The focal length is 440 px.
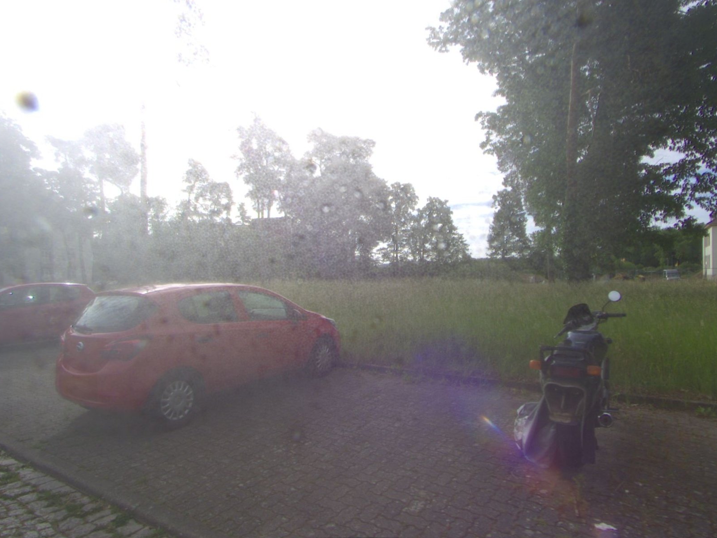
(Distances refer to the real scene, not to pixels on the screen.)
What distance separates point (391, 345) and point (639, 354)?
354 centimetres

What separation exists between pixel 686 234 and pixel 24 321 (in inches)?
1170

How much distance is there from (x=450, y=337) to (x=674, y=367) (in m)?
3.05

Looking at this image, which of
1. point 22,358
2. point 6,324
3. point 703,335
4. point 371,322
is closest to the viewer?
point 703,335

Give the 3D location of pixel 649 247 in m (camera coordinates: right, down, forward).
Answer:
(14.54, -1.04, 21.94)

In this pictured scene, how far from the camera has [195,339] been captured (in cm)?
483

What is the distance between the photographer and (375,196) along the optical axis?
52.4m

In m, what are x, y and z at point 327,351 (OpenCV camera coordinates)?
(-0.48, 1.23, 6.80)

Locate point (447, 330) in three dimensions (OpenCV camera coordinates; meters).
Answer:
(1.53, 1.01, 7.53)

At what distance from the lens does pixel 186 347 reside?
185 inches

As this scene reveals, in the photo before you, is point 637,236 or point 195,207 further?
point 195,207

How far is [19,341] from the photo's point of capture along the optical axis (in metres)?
9.91

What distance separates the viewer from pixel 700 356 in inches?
204

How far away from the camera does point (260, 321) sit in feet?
18.7

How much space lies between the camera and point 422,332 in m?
7.66

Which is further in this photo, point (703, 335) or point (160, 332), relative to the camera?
point (703, 335)

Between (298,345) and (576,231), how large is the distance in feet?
67.9

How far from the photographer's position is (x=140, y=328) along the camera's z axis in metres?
4.48

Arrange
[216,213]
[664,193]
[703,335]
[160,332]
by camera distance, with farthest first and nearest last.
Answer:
[216,213]
[664,193]
[703,335]
[160,332]

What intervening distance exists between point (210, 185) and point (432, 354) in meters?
75.3

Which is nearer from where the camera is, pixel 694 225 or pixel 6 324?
pixel 6 324

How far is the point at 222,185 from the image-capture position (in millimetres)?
76915

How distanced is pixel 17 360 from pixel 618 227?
20.3 m
